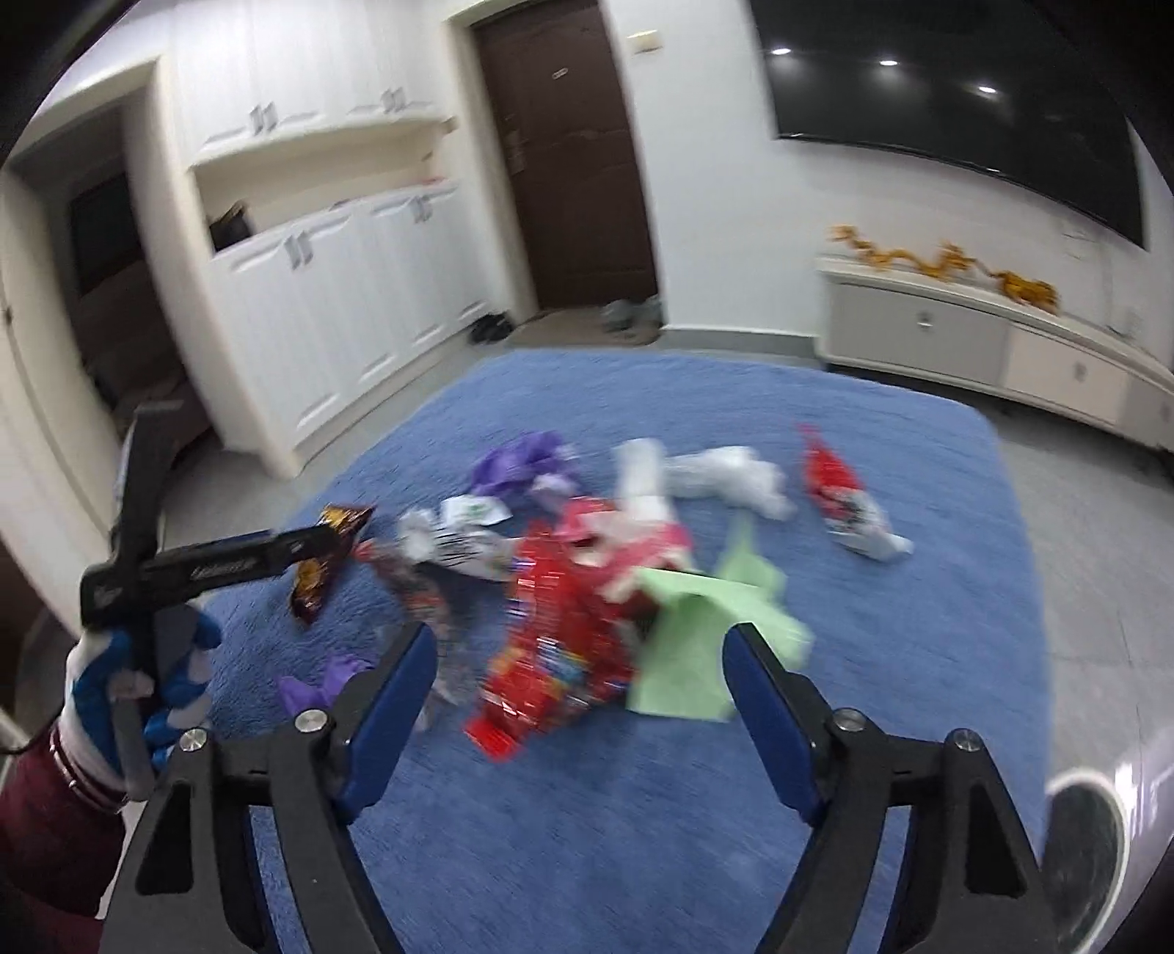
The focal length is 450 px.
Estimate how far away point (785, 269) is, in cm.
127.8
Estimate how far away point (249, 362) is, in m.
1.247
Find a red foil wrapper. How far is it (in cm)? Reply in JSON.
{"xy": [558, 646], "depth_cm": 15.6}
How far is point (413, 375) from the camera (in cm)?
199.9
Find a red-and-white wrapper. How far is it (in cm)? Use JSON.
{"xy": [844, 500], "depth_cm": 22.4}
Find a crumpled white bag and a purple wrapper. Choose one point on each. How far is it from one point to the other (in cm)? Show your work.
Crumpled white bag: at (727, 474), depth ~ 25.4 cm
Purple wrapper: at (514, 463), depth ~ 27.4 cm
Difference across the image ~ 12.6 cm
Depth difference = 27.4 - 25.4 = 2.0 cm
Distance = sqrt(difference across the image**2 + depth difference**2) = sqrt(12.6**2 + 2.0**2) = 12.8 cm
